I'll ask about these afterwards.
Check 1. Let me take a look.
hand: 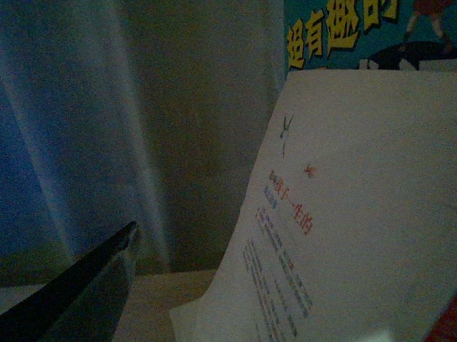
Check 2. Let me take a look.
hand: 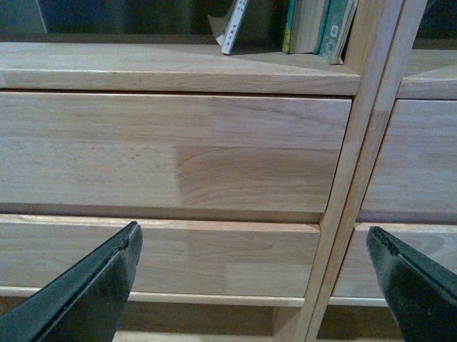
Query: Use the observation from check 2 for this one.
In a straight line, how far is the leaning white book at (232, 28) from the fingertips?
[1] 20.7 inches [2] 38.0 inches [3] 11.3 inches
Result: [3] 11.3 inches
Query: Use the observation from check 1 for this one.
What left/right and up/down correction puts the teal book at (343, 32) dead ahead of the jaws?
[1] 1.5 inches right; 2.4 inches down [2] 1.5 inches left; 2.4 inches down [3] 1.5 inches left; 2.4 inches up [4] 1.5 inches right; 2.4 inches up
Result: [4] 1.5 inches right; 2.4 inches up
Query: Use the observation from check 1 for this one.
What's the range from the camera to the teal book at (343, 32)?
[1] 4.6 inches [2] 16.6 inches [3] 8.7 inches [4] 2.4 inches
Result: [1] 4.6 inches
